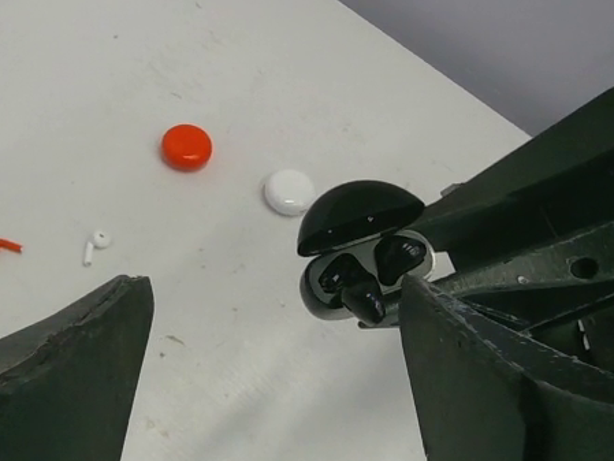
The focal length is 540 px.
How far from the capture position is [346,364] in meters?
0.466

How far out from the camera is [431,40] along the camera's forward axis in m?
0.719

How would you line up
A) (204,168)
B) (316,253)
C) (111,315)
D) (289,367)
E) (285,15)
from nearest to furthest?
(111,315)
(316,253)
(289,367)
(204,168)
(285,15)

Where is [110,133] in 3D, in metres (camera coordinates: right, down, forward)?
(-0.192, -0.095, 0.509)

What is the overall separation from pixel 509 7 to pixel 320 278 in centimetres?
59.0

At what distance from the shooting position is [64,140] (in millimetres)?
491

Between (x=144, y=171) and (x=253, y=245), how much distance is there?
0.414ft

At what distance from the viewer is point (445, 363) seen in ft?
0.358

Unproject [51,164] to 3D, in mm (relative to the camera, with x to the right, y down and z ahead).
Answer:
(-235, -60, 475)

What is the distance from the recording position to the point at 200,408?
412 millimetres

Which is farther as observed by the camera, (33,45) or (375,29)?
(375,29)

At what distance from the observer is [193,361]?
428 millimetres

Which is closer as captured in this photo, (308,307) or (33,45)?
(308,307)

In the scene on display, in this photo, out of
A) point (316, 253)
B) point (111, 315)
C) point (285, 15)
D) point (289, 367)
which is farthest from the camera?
point (285, 15)

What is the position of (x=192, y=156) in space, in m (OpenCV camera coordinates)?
(-0.109, -0.070, 0.503)

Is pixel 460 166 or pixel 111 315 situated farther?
pixel 460 166

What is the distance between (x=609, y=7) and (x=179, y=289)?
54.0 centimetres

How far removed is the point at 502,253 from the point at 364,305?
0.291 ft

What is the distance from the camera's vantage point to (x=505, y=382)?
0.267ft

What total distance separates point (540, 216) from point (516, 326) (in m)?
0.046

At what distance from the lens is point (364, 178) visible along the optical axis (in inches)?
22.62

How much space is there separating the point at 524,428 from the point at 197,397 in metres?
0.374

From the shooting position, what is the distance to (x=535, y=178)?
8.29 inches
